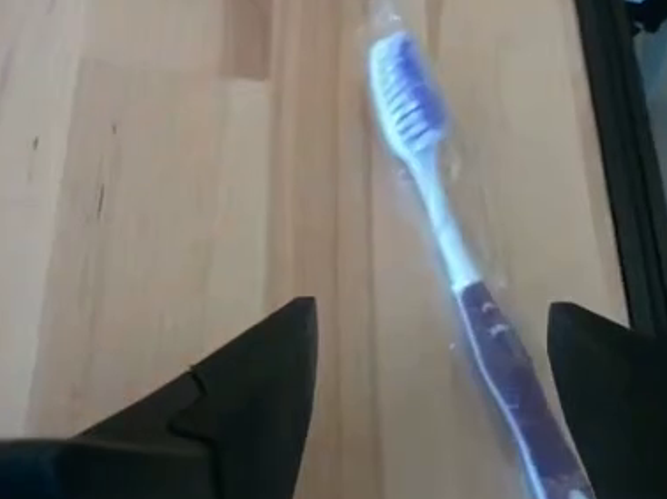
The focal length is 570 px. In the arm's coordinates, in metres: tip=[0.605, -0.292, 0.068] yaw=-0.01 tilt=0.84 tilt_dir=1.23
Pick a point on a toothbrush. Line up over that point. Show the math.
Toothbrush: at (403, 92)
Spot straight below the gripper: (395, 346)
Error right in the image ≈ -0.004 m
Error up in the image ≈ 0.058 m
Image right, in the arm's axes = (cos(yaw), sin(yaw)) = (cos(-0.01), sin(-0.01)) = (1.000, -0.010)
Image up, in the arm's axes = (-sin(yaw), cos(yaw)) = (0.010, 1.000)
Move = error right × image right + error up × image up = -0.004 × (1.000, -0.010) + 0.058 × (0.010, 1.000) = (-0.003, 0.058) m
Target = tip + move = (0.605, -0.292) + (-0.003, 0.058) = (0.602, -0.234) m
Distance to move = √((-0.003)² + 0.058²) = 0.058 m
Lined up before the move (within 0.02 m)? 0.058 ≥ 0.02, so no
